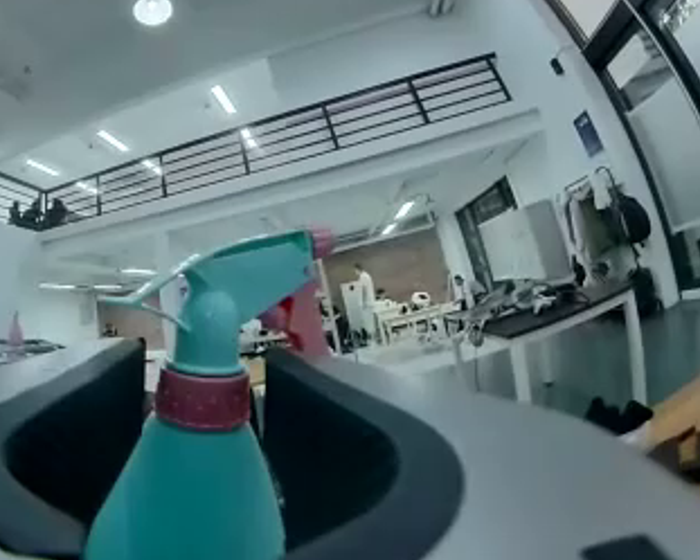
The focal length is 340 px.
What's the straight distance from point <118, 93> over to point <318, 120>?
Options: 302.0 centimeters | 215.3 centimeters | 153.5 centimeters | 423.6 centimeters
302.0 centimeters
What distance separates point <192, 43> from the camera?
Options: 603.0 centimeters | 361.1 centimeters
361.1 centimeters
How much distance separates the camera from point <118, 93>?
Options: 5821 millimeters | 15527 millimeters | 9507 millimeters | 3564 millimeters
3564 millimeters
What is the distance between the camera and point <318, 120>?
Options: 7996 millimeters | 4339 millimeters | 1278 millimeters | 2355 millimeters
4339 millimeters
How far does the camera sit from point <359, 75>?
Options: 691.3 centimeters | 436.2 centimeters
436.2 centimeters
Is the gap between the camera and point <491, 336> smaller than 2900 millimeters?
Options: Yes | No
Yes
